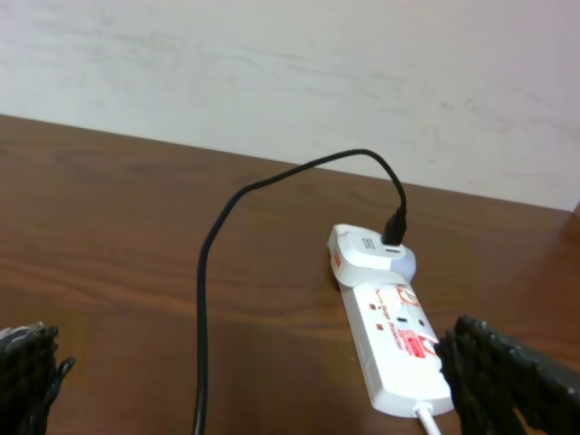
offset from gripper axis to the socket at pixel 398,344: right: 117 mm; down: 139 mm
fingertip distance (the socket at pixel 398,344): 239 mm
